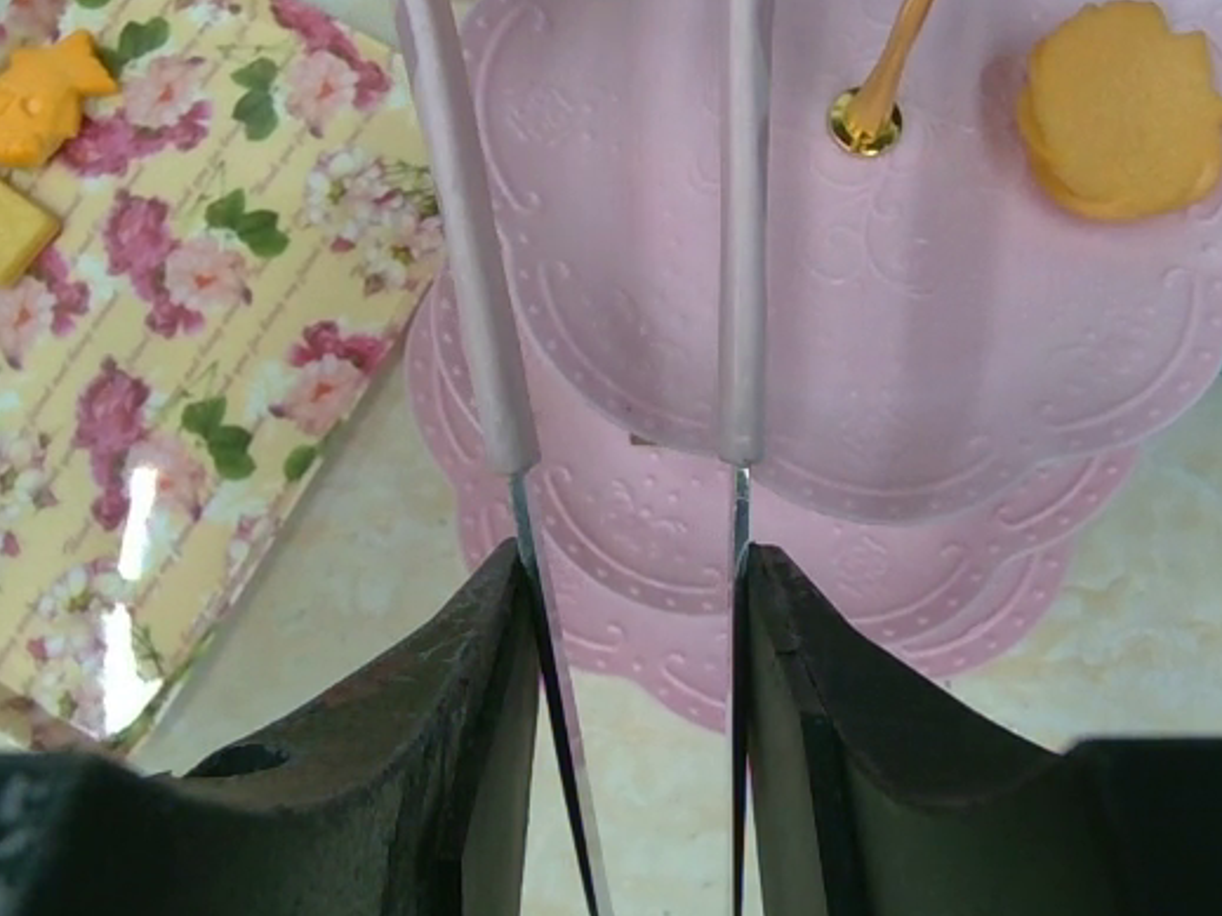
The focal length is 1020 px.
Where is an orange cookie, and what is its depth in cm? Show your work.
Position in the image: (1124, 116)
Edge pixels: (1083, 11), (1163, 210)
Span in pixels = √((1163 − 1083)² + (210 − 11)²) = 214 px
Actual span ≈ 3.9 cm
Depth = focal length × actual span ÷ span in pixels = 1020 × 3.9 ÷ 214 = 18.6 cm
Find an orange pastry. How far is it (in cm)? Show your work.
Position in the image: (22, 118)
Edge pixels: (9, 66), (76, 132)
Span in pixels = √((76 − 9)² + (132 − 66)²) = 94 px
Actual span ≈ 3.6 cm
Depth = focal length × actual span ÷ span in pixels = 1020 × 3.6 ÷ 94 = 39.1 cm
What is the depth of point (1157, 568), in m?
0.387
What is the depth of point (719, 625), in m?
0.378
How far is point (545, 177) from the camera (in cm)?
18.9
